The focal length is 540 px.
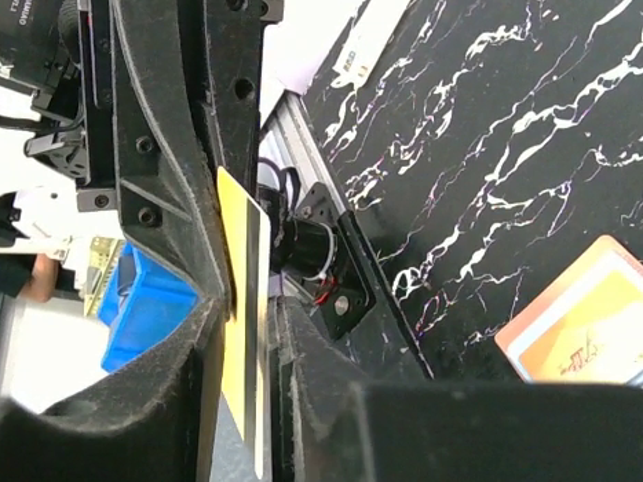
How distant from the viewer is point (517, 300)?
0.403 meters

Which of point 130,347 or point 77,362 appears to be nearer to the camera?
point 130,347

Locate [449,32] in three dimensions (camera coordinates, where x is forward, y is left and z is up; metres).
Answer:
(0.539, -0.124, 0.203)

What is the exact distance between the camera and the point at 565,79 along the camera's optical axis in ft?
1.370

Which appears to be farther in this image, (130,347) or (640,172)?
(130,347)

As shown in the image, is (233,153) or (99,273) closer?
(233,153)

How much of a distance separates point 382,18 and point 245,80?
498 millimetres

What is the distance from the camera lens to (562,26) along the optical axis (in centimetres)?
43.1

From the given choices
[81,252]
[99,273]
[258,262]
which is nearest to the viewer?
[258,262]

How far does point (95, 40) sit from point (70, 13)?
7.0 centimetres

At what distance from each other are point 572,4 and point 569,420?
470mm

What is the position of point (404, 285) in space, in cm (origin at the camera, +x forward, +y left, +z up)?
(50.4, -7.4, -4.1)

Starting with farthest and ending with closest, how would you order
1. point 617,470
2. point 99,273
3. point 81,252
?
1. point 81,252
2. point 99,273
3. point 617,470

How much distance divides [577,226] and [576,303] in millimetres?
57

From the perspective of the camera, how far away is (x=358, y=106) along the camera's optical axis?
0.640m

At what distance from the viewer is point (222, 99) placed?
0.618 ft

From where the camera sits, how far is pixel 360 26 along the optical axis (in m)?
0.677

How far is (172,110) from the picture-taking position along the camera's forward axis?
181mm

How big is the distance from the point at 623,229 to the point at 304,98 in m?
0.499

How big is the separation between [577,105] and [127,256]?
29.31 inches

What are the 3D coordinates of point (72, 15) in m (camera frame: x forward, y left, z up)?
(0.239, 0.115, 0.104)

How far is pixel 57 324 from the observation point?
2466mm

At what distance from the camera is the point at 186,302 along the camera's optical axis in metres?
0.901
